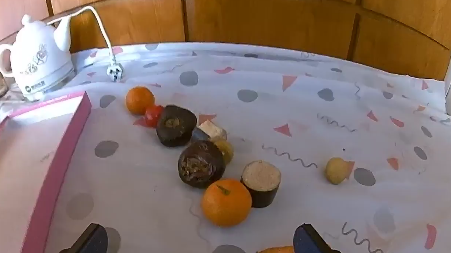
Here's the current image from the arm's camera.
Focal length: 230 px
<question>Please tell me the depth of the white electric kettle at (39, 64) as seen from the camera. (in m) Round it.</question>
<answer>roughly 0.36 m</answer>
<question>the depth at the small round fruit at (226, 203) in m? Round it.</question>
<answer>roughly 0.17 m</answer>
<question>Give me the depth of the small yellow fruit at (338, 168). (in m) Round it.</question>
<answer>roughly 0.20 m</answer>
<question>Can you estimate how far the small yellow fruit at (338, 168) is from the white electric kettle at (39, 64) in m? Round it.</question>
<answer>roughly 0.54 m</answer>
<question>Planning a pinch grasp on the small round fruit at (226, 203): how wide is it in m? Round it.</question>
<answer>roughly 0.04 m</answer>
